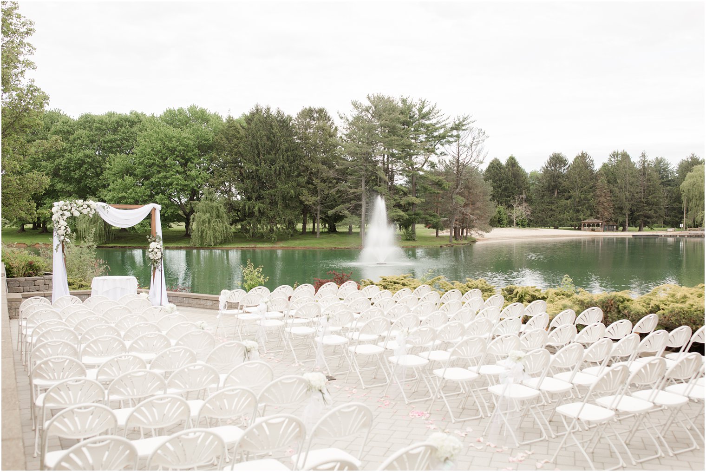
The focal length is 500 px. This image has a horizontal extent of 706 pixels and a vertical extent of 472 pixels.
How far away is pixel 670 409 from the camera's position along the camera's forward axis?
453cm

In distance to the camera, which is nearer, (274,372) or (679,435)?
(679,435)

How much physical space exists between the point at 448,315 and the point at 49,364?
429 cm

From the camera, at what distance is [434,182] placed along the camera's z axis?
140ft

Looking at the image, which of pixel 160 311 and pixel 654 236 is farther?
pixel 654 236

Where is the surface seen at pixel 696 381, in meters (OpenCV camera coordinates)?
(2.69, 1.14, 3.93)

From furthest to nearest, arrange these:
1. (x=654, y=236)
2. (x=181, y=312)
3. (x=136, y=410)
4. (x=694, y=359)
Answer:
1. (x=654, y=236)
2. (x=181, y=312)
3. (x=694, y=359)
4. (x=136, y=410)

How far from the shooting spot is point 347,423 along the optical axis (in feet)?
8.74

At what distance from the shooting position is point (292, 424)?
8.50 ft

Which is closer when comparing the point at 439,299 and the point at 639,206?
the point at 439,299

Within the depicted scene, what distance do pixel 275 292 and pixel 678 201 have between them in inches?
2625

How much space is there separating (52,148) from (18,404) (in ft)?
72.9

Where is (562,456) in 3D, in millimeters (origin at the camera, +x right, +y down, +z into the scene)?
(1507, 1588, 3611)

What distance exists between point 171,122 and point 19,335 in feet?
137

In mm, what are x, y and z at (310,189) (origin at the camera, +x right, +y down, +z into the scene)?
(-3792, -4120, 44250)

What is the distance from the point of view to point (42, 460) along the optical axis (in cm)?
261

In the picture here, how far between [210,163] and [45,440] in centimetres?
4330

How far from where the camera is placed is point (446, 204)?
43.1 m

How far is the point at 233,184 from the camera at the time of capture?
142 feet

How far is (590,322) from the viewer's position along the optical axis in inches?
256

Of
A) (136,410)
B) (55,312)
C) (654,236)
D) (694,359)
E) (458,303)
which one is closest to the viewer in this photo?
(136,410)

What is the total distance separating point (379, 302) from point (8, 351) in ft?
14.6

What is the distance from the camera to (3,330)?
6.14 meters
